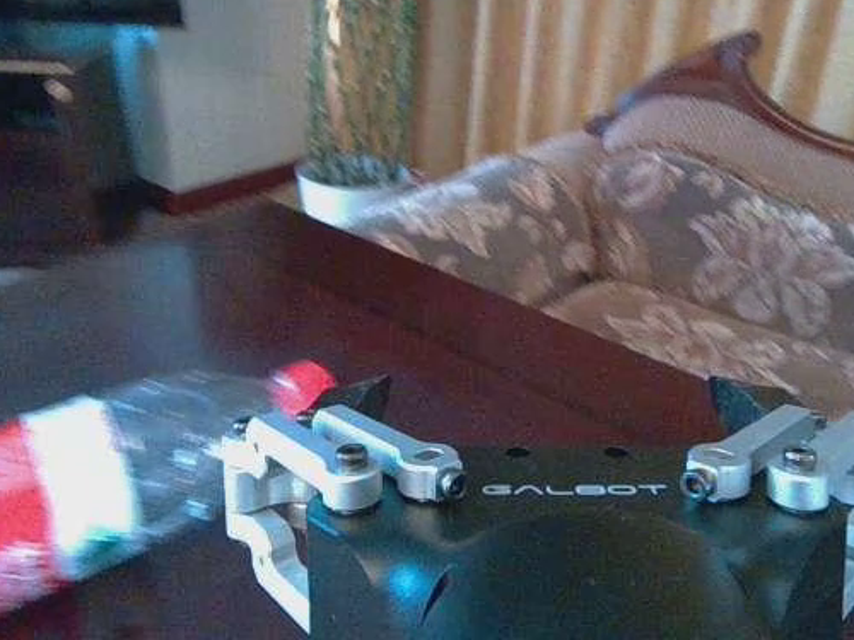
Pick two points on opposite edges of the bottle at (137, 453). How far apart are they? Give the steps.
True size ≈ 6.3 cm
Edge pixels: (111, 389), (171, 534)
Size in pixels = √((171 - 111)² + (534 - 389)²) = 157 px
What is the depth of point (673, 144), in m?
1.39
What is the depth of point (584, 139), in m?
1.64
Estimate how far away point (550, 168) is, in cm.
143.1
